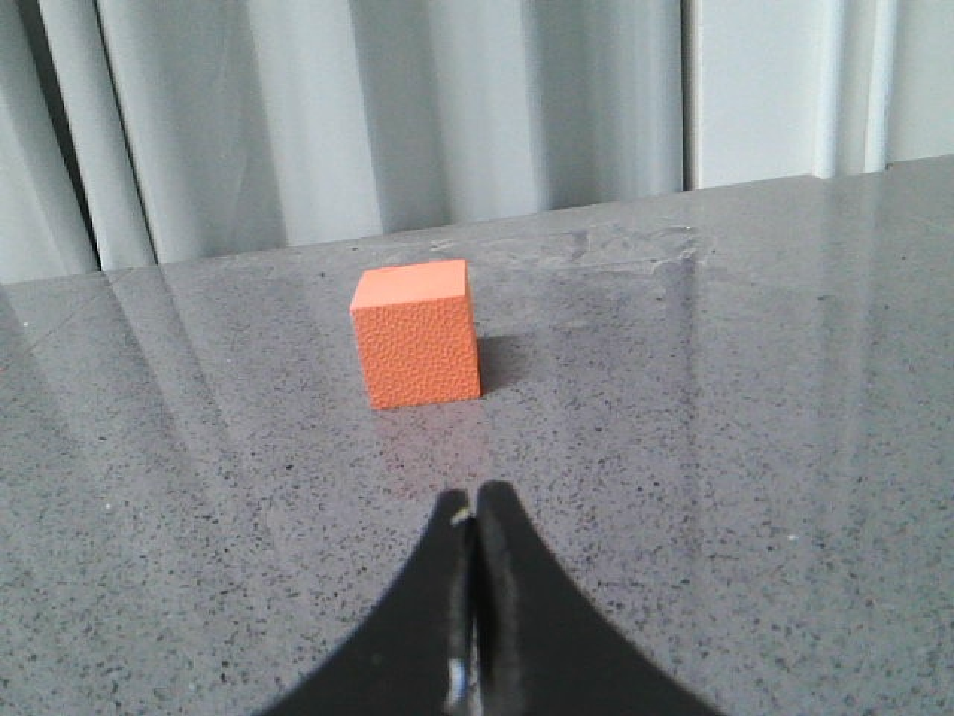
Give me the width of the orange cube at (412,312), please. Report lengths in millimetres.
58 millimetres or so.
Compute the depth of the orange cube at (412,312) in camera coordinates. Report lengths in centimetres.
The depth is 36 centimetres.
